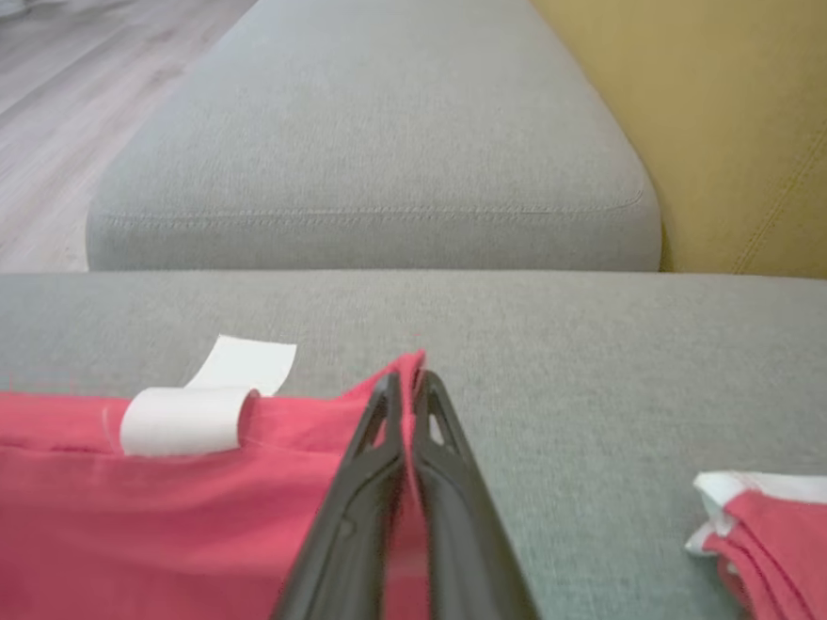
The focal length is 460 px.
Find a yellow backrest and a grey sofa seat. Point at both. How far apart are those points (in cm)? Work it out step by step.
Yellow backrest: pixel (800, 88), depth ≈ 30.5 cm
Grey sofa seat: pixel (386, 135), depth ≈ 43.0 cm
Gap in the image plane ≈ 28.8 cm
Depth gap = 43.0 - 30.5 = 12.5 cm
Straight-line distance = sqrt(gap in the image plane^2 + depth gap^2) = sqrt(28.8^2 + 12.5^2) = 31.4 cm
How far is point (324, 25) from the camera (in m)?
0.641
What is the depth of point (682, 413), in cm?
20.2
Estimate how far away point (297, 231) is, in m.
0.397
